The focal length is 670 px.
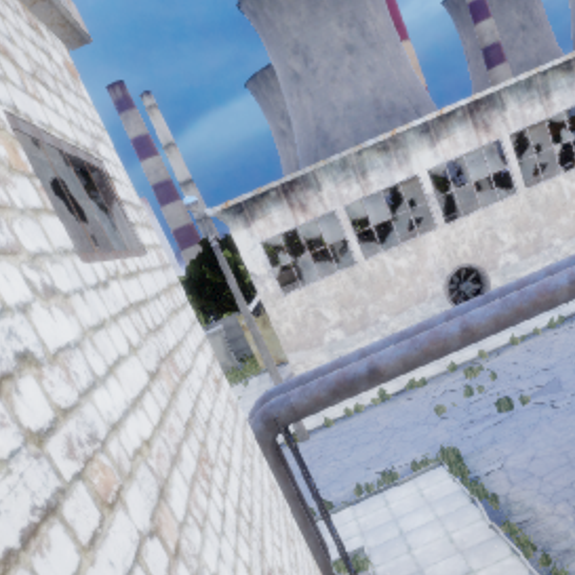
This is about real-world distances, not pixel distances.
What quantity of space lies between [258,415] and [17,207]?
878 cm

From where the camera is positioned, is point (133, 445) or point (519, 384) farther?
point (519, 384)

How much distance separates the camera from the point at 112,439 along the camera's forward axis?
144 inches

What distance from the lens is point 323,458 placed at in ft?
80.3

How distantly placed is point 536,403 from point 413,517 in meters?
6.43

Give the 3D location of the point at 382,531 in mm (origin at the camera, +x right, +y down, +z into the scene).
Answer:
(2519, 6506, 16876)

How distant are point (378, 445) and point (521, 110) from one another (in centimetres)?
1737

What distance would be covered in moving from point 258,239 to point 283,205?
6.10 ft

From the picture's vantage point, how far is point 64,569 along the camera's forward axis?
2.43 m

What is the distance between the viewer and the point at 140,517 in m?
3.46

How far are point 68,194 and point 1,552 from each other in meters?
6.57

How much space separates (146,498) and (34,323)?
3.63 feet

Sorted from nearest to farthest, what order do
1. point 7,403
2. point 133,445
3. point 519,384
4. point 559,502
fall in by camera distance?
1. point 7,403
2. point 133,445
3. point 559,502
4. point 519,384

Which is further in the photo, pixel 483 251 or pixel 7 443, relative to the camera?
pixel 483 251

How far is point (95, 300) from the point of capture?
4.72m

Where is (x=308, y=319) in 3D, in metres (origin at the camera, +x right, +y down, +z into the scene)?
(1.07, 1.67, 31.71)

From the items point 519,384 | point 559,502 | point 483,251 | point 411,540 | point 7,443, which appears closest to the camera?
point 7,443

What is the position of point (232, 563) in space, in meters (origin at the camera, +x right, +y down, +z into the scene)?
(-0.41, 2.07, 4.81)

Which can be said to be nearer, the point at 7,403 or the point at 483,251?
the point at 7,403

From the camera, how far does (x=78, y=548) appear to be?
2.63 m

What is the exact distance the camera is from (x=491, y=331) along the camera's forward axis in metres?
12.3

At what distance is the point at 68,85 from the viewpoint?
25.7 ft

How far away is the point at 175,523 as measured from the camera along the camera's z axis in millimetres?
3980
